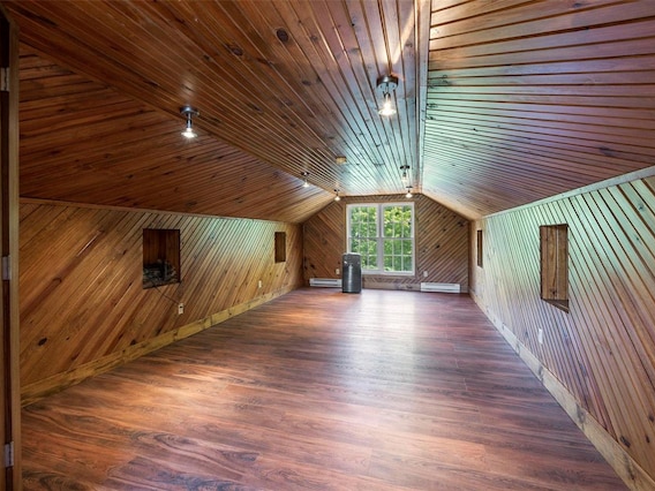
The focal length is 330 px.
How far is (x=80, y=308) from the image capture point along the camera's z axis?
3.27 m

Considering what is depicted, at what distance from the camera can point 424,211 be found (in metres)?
8.43

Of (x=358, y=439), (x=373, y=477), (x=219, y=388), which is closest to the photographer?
(x=373, y=477)

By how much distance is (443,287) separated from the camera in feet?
27.0

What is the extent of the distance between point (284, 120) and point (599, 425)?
3.10 metres

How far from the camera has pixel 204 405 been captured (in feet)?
9.17

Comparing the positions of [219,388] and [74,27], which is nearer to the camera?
[74,27]

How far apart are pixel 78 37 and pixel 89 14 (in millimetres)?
235

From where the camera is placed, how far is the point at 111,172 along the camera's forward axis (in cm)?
288

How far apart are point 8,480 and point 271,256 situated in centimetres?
620

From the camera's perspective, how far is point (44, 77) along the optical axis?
1.73 m

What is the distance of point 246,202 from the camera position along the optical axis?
5320 millimetres

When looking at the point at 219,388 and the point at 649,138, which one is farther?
the point at 219,388

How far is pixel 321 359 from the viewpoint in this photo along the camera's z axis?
12.5ft

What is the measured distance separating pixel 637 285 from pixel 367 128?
2.09 m

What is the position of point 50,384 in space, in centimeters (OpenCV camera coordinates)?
(-253, 127, 298)

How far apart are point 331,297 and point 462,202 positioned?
351 cm

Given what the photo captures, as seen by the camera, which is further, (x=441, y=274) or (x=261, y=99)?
(x=441, y=274)

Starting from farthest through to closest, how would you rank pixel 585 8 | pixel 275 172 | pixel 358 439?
pixel 275 172 → pixel 358 439 → pixel 585 8

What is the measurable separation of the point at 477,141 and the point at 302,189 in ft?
12.1

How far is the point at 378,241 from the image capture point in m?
8.87

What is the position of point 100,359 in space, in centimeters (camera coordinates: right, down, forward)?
(-241, 120, 347)

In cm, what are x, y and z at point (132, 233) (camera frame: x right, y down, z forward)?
(-233, -15, 389)
